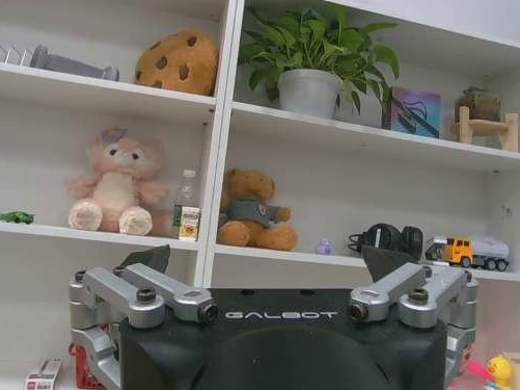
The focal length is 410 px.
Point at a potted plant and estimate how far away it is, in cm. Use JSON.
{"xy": [329, 63], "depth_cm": 105.6}
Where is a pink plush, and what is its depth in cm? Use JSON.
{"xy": [121, 196], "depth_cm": 99.2}
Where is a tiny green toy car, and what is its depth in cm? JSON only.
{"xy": [16, 216], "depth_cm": 85.5}
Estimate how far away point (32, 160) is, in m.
1.09
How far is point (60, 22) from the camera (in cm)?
115.5
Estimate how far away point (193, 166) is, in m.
1.18
